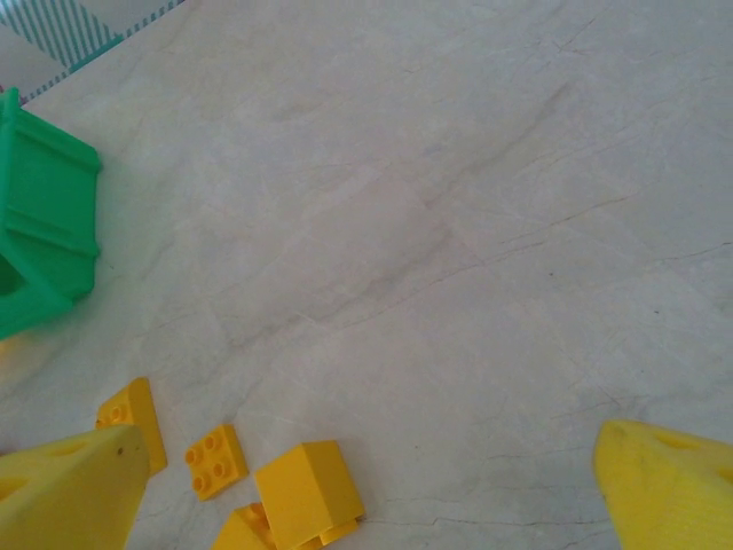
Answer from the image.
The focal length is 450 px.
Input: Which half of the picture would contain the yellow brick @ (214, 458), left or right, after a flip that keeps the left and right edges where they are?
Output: left
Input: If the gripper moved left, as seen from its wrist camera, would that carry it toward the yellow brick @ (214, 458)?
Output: yes
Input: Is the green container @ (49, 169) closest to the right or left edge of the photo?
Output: left
